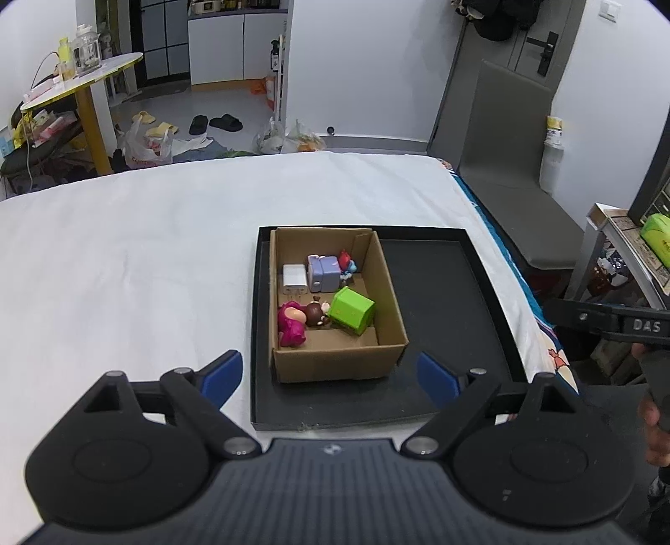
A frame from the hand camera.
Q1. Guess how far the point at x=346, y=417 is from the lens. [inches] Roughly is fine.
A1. 15in, roughly.

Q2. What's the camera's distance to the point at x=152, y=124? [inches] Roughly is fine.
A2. The camera is 69in from the point at x=152, y=124.

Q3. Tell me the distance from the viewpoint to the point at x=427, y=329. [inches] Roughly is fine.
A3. Roughly 19in.

